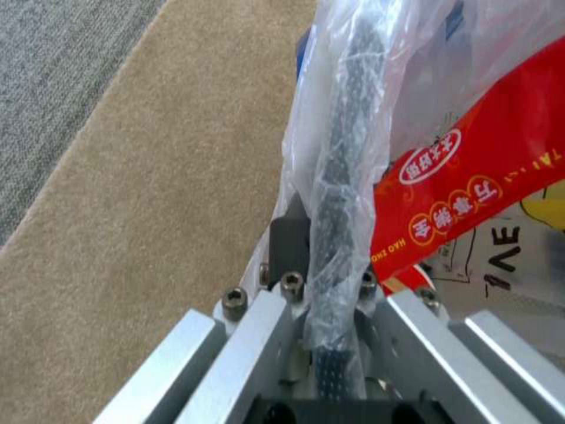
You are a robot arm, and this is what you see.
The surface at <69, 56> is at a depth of 40 cm.
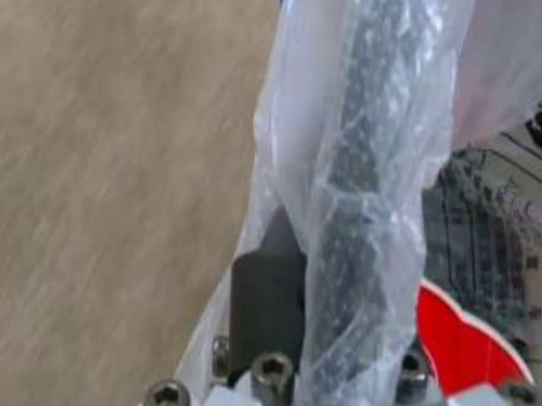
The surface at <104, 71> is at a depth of 42 cm.
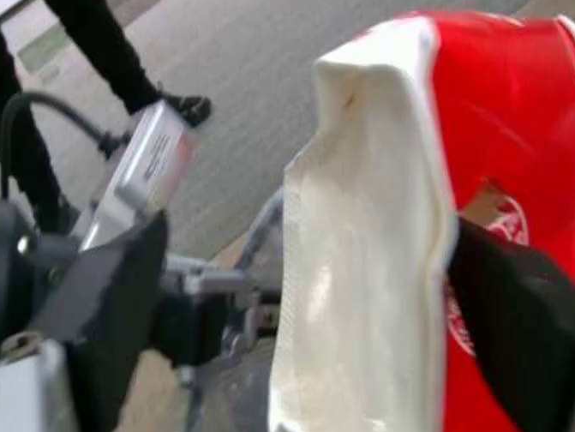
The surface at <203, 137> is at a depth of 129 cm.
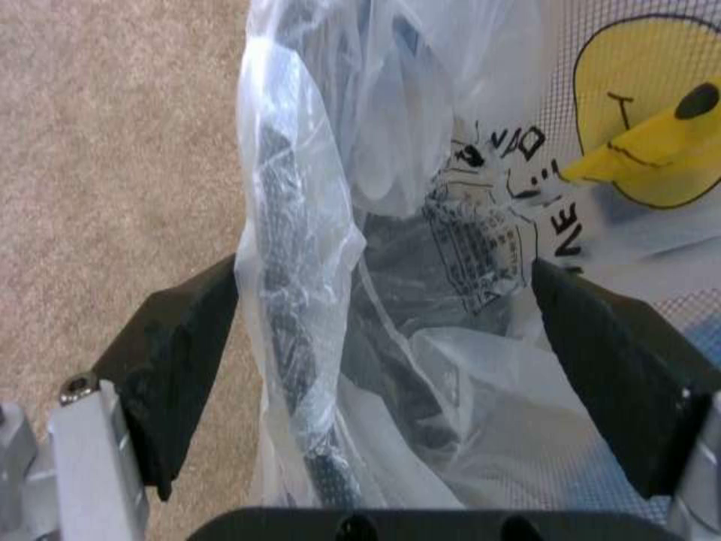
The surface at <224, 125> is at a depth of 37 cm.
